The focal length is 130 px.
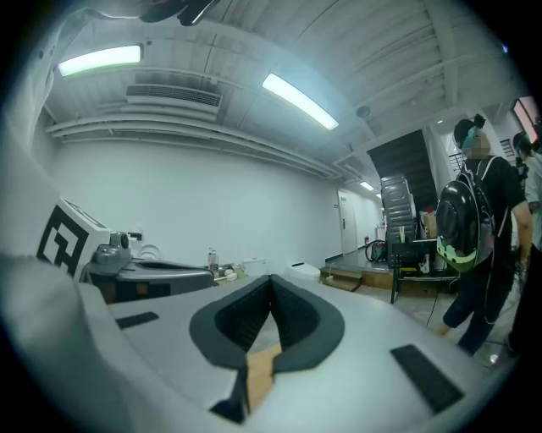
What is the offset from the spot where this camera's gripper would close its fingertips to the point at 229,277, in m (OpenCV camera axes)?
(-0.395, 0.577, 1.061)

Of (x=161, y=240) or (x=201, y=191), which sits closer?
(x=161, y=240)

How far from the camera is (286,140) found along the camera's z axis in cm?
226.4

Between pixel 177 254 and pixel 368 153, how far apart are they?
155.62 inches

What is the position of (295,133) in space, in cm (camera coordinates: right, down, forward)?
(44.8, -147.3, 205.6)

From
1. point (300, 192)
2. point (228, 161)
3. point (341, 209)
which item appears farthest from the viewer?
point (341, 209)

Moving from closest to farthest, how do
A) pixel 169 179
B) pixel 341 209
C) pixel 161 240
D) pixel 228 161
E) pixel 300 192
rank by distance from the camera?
pixel 161 240 → pixel 169 179 → pixel 228 161 → pixel 300 192 → pixel 341 209

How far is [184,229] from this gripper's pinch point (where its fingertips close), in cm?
180.8

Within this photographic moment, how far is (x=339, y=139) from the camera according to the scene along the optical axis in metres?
2.15

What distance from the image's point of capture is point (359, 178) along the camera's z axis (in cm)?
333.5

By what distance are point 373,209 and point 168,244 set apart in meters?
7.65

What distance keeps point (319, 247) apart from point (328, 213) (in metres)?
0.95

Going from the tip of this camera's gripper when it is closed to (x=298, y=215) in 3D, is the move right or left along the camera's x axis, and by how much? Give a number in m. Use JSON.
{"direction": "right", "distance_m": 0.586}

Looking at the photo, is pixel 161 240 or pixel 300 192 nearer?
pixel 161 240

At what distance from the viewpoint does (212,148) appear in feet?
5.80

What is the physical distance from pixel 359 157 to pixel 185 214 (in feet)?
11.72

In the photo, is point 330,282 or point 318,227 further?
point 318,227

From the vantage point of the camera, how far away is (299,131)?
2.01 meters

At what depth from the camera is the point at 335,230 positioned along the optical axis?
3281mm

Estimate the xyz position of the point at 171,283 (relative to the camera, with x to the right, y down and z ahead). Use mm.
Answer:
(-95, 67, 96)

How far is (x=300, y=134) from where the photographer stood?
2100 mm

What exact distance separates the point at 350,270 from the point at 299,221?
59.29 inches

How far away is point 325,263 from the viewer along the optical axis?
112.30 inches

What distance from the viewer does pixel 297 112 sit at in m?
1.61

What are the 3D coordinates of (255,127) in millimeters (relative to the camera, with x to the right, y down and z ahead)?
(-251, -1472, 1897)

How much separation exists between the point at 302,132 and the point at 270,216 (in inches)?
64.60

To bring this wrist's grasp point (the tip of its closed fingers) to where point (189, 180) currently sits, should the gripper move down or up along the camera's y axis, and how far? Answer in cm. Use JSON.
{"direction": "up", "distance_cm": 54.3}
